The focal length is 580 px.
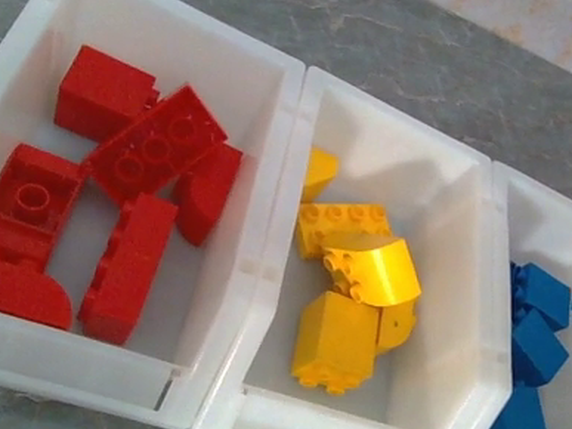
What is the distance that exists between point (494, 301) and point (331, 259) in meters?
0.09

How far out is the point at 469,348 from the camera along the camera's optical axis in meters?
0.27

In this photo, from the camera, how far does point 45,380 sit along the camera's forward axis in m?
0.23

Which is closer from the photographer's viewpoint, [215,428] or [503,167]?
[215,428]

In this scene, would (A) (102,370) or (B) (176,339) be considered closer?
(A) (102,370)

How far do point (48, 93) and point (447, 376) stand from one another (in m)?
0.23

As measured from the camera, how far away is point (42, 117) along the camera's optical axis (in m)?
0.30

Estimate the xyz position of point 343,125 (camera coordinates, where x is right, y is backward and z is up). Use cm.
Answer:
(3.2, -31.9, 4.8)

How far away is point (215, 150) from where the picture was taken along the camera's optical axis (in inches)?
12.30

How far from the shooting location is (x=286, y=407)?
0.25 meters

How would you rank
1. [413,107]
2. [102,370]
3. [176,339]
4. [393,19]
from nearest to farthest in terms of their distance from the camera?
[102,370] → [176,339] → [413,107] → [393,19]

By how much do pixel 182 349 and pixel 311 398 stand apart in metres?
0.08

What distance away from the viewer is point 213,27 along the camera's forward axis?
29.0cm

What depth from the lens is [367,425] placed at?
0.848 ft

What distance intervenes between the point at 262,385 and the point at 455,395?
0.317 ft

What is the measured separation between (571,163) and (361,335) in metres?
0.33

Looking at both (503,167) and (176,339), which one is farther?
(503,167)

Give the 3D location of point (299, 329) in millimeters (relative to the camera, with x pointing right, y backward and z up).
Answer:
(8, -312, -62)

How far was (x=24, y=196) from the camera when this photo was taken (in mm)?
271

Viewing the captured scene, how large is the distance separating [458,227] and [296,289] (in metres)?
0.10

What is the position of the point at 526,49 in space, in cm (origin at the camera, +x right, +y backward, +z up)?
(26.0, -61.1, 17.8)

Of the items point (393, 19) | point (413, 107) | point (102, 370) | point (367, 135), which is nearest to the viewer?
point (102, 370)

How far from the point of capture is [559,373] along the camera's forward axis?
0.36m
